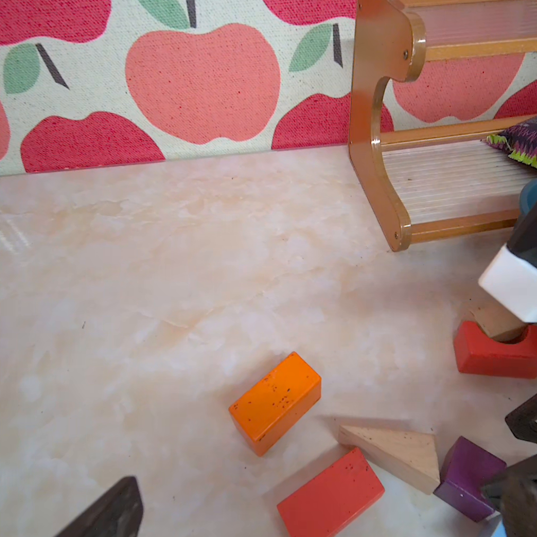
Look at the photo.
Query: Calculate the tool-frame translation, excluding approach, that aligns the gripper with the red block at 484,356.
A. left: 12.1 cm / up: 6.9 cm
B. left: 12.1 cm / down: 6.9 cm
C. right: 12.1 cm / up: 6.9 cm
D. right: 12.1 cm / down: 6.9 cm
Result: D. right: 12.1 cm / down: 6.9 cm
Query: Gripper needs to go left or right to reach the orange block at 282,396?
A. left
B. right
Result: A. left
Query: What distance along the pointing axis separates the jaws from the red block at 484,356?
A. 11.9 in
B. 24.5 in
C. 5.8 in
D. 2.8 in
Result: C. 5.8 in
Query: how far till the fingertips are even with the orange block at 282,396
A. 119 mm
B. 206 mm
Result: A. 119 mm
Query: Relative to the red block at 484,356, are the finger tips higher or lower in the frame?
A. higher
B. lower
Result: B. lower
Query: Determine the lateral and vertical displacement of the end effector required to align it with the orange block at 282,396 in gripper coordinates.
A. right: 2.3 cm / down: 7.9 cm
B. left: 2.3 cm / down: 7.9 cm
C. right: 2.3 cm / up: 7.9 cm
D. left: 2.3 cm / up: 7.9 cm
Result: B. left: 2.3 cm / down: 7.9 cm
